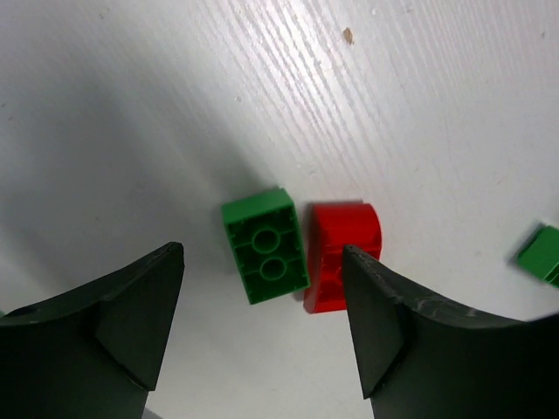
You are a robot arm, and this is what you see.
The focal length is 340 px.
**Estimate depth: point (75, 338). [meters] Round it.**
about 0.07 meters

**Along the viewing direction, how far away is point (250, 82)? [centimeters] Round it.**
about 15 centimeters

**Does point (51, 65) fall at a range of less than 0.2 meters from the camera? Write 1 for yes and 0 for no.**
1

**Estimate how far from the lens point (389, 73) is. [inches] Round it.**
about 6 inches

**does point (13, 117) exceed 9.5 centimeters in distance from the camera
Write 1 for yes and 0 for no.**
1

